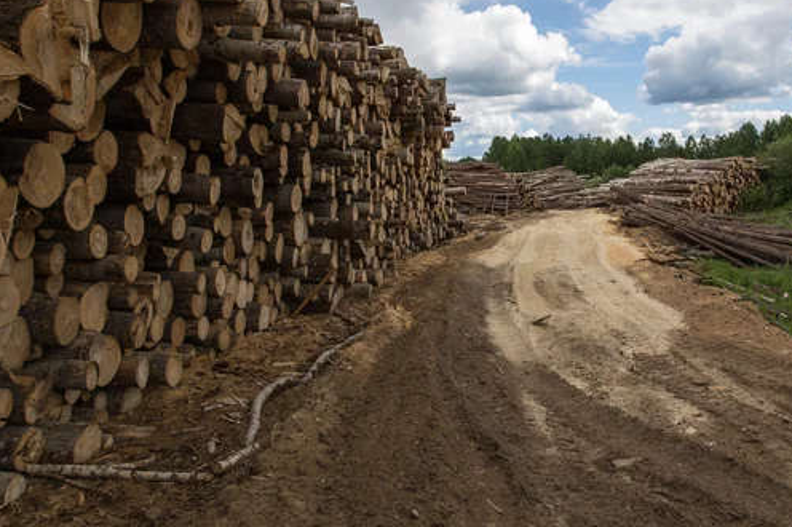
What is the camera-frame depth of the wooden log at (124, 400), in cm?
496.3
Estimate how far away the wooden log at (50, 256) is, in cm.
435.2
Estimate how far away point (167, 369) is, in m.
5.312
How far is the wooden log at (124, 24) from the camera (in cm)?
404.3
